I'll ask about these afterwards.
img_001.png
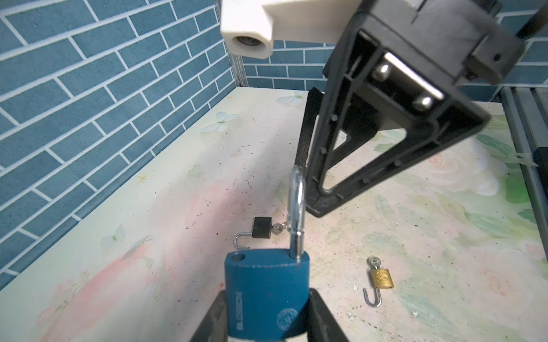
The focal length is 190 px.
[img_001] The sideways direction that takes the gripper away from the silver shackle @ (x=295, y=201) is left.
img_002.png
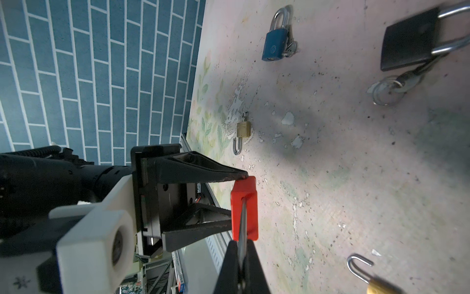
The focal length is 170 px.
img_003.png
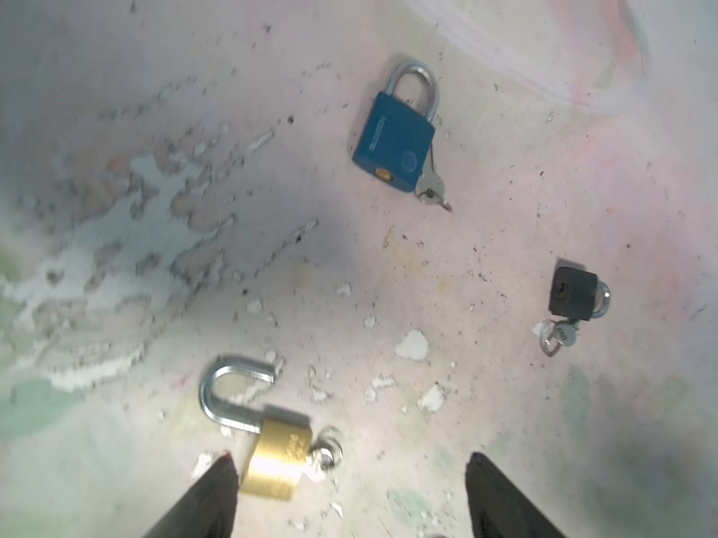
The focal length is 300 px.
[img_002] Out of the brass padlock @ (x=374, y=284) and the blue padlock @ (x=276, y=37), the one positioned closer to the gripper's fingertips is the brass padlock.
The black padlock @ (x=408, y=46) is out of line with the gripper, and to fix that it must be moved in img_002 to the left.
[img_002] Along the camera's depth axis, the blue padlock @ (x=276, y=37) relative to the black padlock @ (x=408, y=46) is farther.
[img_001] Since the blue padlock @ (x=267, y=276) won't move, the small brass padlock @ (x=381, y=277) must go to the left in the image to meet it.
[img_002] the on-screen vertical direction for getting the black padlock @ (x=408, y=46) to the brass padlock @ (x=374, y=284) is down
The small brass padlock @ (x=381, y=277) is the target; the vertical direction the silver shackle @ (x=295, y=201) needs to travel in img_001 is down.
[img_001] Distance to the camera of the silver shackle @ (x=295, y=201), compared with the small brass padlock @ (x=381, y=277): closer.
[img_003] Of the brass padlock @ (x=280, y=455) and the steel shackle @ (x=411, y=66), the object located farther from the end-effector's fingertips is the steel shackle.
